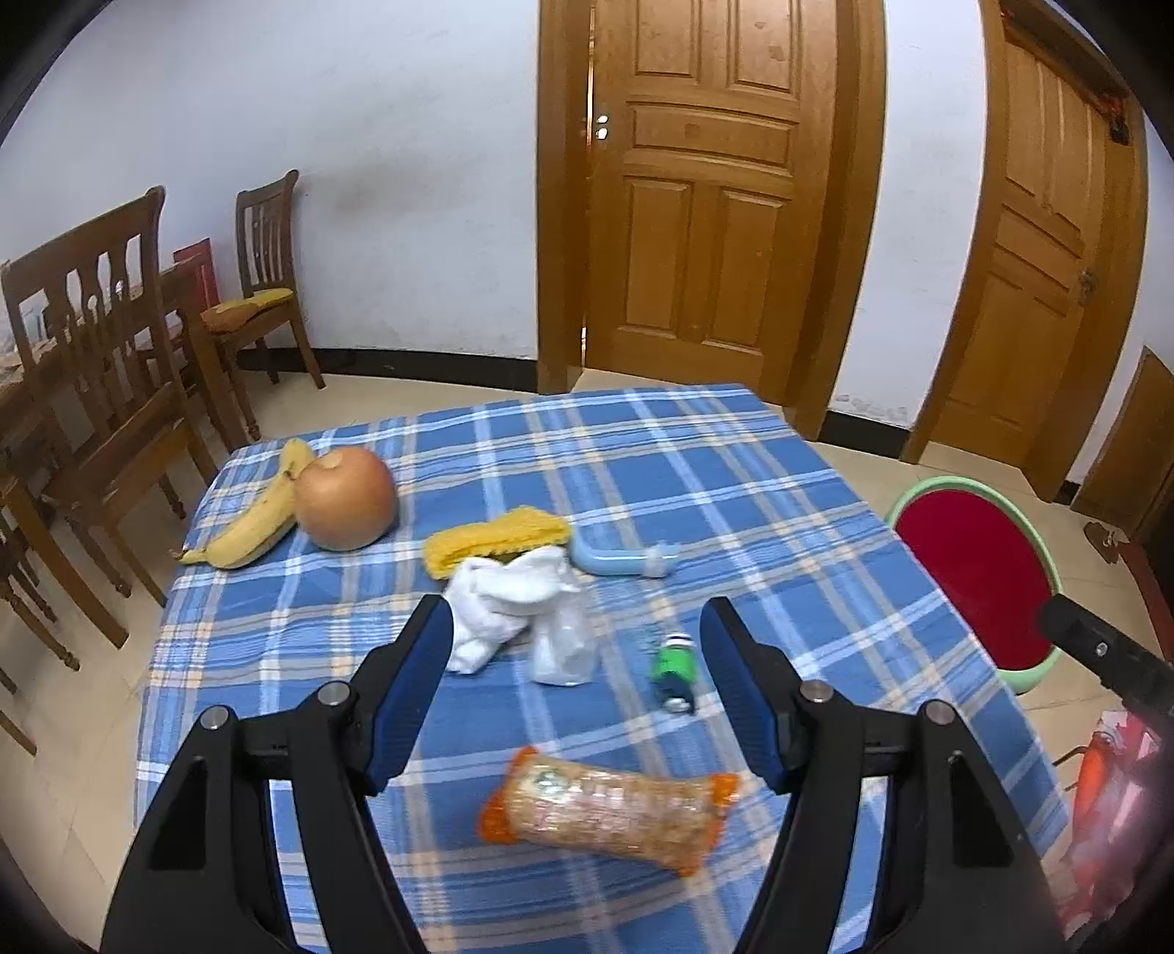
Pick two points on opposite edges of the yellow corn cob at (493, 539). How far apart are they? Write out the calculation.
Real size ≈ 8.6 cm
Opposite edges: (422, 561), (567, 518)
Apparent size = √((567 − 422)² + (561 − 518)²) = 151 px
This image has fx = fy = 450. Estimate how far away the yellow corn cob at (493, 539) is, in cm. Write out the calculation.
Distance from the camera = focal length × real size ÷ apparent size = 450 × 8.6 ÷ 151 = 25.6 cm
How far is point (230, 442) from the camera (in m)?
1.049
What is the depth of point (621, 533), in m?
0.299
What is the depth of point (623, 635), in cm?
23.7
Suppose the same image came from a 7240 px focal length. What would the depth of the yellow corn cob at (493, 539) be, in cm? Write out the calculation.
Distance from the camera = focal length × real size ÷ apparent size = 7240 × 8.6 ÷ 151 = 412.3 cm
